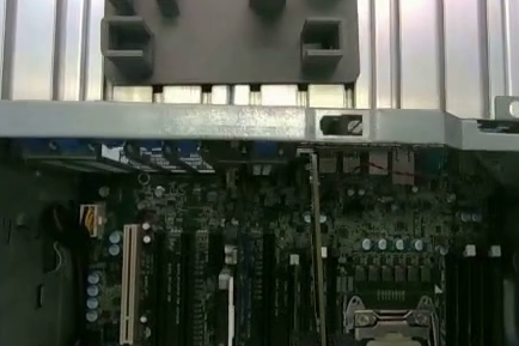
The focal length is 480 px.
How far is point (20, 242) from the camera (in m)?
0.27
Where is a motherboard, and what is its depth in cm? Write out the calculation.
Pixel: (201, 289)
Edge pixels: (85, 302), (442, 265)
Apparent size = √((442 − 85)² + (302 − 265)²) = 359 px
True size ≈ 27.2 cm
Depth = focal length × true size / apparent size = 480 × 27.2 / 359 = 36.4 cm
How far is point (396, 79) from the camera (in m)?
0.40
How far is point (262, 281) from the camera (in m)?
0.36
